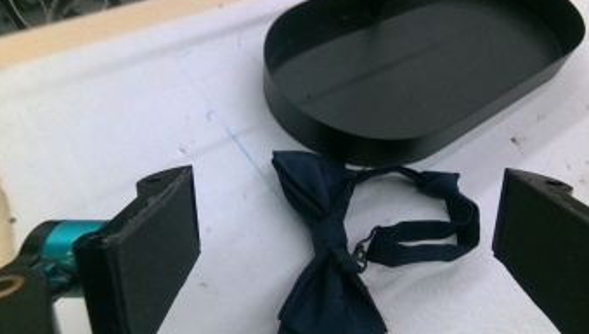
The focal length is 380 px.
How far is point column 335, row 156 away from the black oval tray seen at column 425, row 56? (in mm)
144

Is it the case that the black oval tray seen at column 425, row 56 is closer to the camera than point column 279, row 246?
nope

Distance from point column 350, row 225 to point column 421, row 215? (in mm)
45

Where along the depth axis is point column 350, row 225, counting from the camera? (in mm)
220

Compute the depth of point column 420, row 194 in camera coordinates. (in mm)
235

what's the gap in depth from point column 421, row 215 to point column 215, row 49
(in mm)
80

